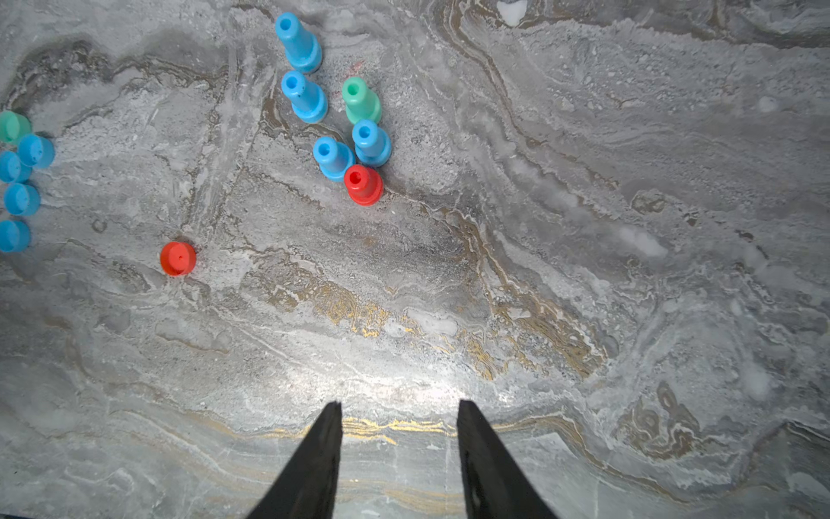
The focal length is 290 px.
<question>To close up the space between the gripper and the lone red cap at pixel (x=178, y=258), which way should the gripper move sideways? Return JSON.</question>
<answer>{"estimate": "left"}</answer>
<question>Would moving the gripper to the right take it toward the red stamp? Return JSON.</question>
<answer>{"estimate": false}</answer>
